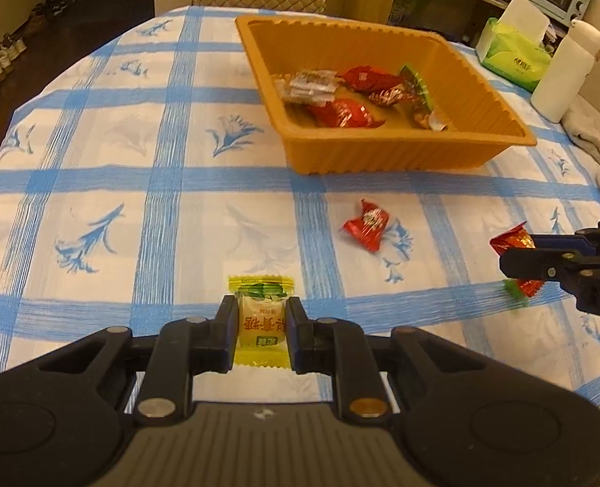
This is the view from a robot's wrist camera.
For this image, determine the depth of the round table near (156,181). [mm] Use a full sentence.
In this image, the depth of the round table near (156,181) is roughly 270 mm.
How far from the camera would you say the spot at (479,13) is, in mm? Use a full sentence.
The distance between the lens and the spot at (479,13) is 1138 mm.
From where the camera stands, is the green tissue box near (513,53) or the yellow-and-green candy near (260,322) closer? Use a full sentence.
Of the green tissue box near (513,53) and the yellow-and-green candy near (260,322), the shallower in depth is the yellow-and-green candy.
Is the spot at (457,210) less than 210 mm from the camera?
Nope
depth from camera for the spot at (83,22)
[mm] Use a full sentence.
The z-distance from the camera to the spot at (83,22) is 1872 mm.
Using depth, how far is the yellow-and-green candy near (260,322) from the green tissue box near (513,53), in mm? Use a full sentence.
The distance separating the yellow-and-green candy near (260,322) and the green tissue box near (513,53) is roughly 638 mm.
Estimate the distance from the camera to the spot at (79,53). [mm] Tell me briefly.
The depth of the spot at (79,53) is 1643 mm.
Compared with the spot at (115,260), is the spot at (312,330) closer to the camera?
Yep
